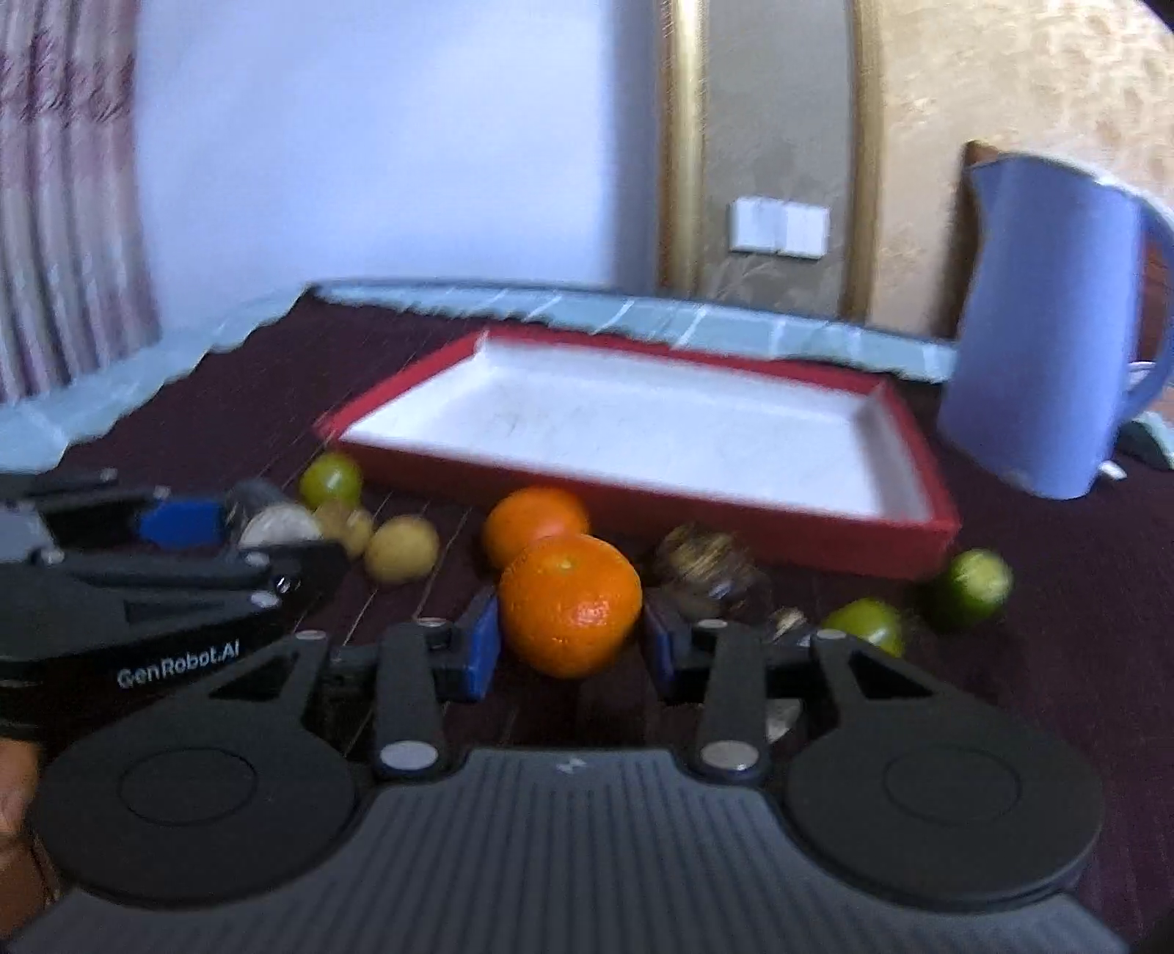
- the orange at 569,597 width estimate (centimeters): 3.4
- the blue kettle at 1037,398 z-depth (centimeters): 26.2
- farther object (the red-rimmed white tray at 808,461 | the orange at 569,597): red-rimmed white tray
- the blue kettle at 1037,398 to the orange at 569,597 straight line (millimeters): 346
